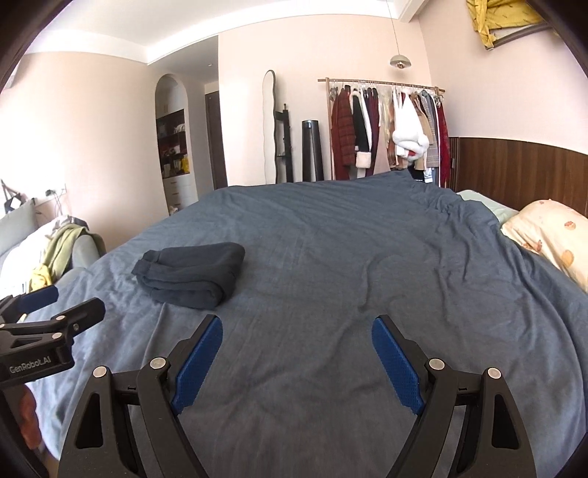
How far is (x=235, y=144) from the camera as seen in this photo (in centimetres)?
193.1

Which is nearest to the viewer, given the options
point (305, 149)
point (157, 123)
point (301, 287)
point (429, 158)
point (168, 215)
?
point (301, 287)

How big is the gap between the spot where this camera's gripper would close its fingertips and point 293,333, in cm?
22.7

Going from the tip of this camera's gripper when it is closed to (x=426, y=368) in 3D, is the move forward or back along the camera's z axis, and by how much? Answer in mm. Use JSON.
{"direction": "back", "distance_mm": 62}

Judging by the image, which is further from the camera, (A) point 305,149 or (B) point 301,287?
(A) point 305,149

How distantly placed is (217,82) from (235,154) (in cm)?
210.6

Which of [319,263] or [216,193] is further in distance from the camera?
[216,193]

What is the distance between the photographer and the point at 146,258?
47.0 cm

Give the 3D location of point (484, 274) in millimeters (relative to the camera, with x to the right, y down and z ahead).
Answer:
(452, 52, 412)

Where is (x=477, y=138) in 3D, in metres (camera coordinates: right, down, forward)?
(1.155, -0.737, 0.985)

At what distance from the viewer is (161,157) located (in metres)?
3.246

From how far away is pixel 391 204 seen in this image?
96.5cm

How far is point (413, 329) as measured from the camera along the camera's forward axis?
317 millimetres

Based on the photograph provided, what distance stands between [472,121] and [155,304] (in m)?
1.854

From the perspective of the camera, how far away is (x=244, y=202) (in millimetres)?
1155

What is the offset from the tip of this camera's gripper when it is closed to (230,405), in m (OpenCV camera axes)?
(-0.081, 0.143, 0.087)

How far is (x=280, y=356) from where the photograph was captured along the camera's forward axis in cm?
29.4

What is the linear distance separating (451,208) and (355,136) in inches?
35.59

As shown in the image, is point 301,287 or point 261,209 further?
point 261,209

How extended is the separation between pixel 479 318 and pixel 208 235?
2.664 feet

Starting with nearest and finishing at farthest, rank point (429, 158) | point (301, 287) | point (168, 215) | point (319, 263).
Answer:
point (301, 287) → point (319, 263) → point (429, 158) → point (168, 215)

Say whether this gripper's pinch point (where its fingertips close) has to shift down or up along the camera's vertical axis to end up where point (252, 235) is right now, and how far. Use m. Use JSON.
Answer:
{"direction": "up", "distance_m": 0.094}

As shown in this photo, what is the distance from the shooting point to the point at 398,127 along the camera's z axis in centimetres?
127.6

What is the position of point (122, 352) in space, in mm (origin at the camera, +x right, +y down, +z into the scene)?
(-295, 167, 269)

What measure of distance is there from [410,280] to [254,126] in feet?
6.318

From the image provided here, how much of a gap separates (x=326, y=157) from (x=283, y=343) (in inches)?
70.24

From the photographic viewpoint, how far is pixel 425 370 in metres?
0.067
